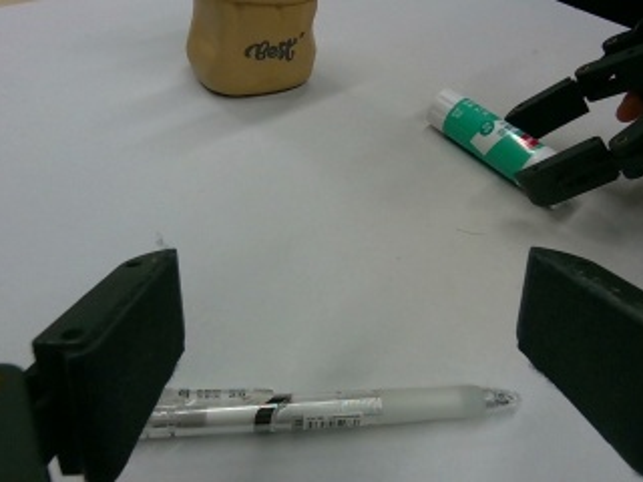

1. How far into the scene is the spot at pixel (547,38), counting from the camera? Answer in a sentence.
The distance from the camera to the spot at pixel (547,38) comes out to 42.3 centimeters.
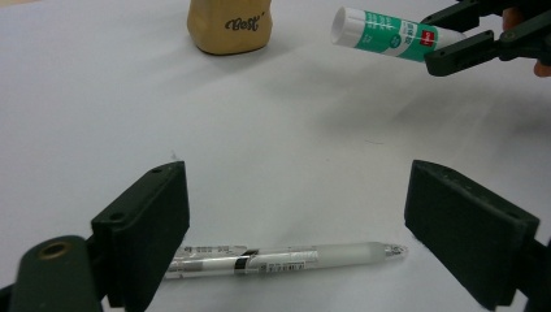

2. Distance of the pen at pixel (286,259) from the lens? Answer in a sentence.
The camera is separated from the pen at pixel (286,259) by 14.6 centimeters.
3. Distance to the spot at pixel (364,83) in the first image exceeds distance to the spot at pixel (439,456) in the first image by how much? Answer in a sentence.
Relative to the camera, the spot at pixel (364,83) in the first image is deeper than the spot at pixel (439,456) in the first image by 16.9 centimeters.
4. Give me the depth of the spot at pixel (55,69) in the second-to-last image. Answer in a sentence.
The spot at pixel (55,69) in the second-to-last image has a depth from the camera of 28.1 centimeters.
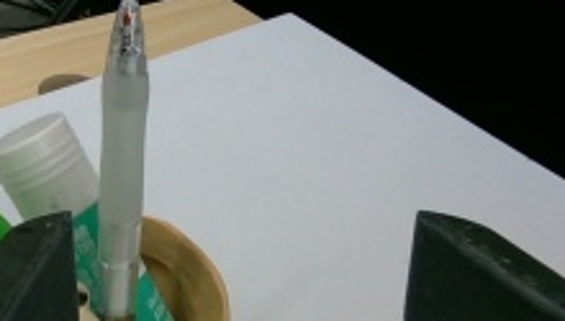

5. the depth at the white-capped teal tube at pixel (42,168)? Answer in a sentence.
The distance between the lens and the white-capped teal tube at pixel (42,168) is 14.5 centimeters.
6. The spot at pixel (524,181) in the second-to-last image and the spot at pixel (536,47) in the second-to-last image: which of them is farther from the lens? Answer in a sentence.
Seen from the camera, of the spot at pixel (524,181) in the second-to-last image and the spot at pixel (536,47) in the second-to-last image the further one is the spot at pixel (524,181) in the second-to-last image.
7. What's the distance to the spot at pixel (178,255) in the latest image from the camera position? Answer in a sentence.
The camera sees the spot at pixel (178,255) in the latest image at a depth of 19.0 centimeters.
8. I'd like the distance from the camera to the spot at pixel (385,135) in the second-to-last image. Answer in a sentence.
The depth at the spot at pixel (385,135) in the second-to-last image is 22.9 centimeters.
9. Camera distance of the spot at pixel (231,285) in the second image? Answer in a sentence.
The distance from the camera to the spot at pixel (231,285) in the second image is 14.2 centimeters.
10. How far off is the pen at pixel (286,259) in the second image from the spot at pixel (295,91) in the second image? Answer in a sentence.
The 3D distance between the spot at pixel (295,91) in the second image and the pen at pixel (286,259) in the second image comes to 15.7 centimeters.
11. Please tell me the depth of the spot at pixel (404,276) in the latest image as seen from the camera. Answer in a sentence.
The spot at pixel (404,276) in the latest image has a depth from the camera of 33.1 centimeters.
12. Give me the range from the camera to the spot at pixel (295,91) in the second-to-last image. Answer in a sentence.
Judging by eye, the spot at pixel (295,91) in the second-to-last image is 25.5 centimeters from the camera.
